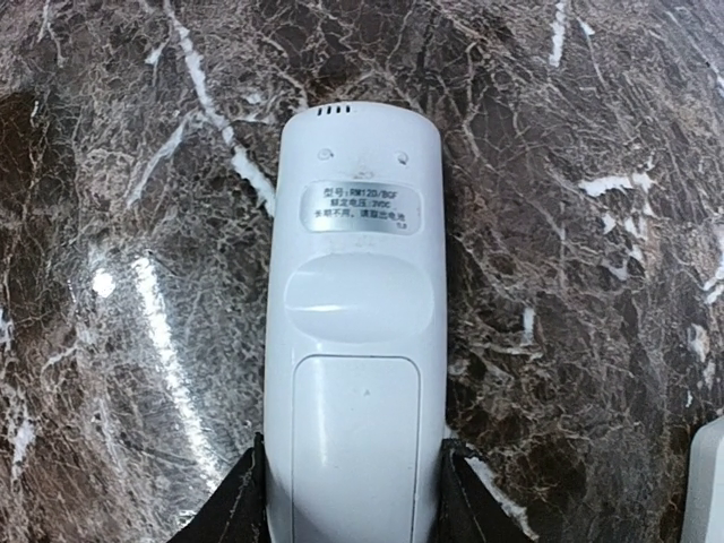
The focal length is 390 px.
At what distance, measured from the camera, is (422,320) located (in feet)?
0.27

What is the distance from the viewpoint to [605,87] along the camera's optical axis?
0.12 meters

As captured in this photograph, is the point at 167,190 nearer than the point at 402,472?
No

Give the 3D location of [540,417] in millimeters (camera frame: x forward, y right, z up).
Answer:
(101, 56, -43)

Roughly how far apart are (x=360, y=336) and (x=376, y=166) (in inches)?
1.57

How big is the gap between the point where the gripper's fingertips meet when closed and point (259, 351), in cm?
4.1

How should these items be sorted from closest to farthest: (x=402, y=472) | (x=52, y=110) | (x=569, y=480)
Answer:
(x=402, y=472) < (x=569, y=480) < (x=52, y=110)

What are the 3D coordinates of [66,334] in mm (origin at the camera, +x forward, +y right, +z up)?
(102, -93, -20)

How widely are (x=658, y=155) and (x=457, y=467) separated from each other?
144 mm

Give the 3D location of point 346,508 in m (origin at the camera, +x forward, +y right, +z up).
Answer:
(0.074, -0.001, -0.052)

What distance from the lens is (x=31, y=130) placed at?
0.381 ft

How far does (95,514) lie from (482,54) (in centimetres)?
21.2

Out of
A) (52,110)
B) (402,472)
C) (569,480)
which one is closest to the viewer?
(402,472)

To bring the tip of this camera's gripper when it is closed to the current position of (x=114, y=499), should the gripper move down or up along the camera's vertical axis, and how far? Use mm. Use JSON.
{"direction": "down", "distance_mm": 20}

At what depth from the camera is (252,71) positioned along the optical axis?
12.0 centimetres

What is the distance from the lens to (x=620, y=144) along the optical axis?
119 mm

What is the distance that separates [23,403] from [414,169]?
14.9cm

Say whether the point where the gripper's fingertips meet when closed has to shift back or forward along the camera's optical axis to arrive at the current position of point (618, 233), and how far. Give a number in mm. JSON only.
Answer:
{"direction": "forward", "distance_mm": 19}

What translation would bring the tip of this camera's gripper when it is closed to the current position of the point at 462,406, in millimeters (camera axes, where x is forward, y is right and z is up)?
(8, 31, 14)

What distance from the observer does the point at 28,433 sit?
95 mm

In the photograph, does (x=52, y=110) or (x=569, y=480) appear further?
(x=52, y=110)

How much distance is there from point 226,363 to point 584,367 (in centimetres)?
10.8

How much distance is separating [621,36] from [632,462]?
0.19m

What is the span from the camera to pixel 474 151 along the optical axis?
0.12m

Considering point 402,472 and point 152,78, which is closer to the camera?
point 402,472

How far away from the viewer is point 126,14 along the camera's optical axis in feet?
0.42

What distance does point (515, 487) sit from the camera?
97 millimetres
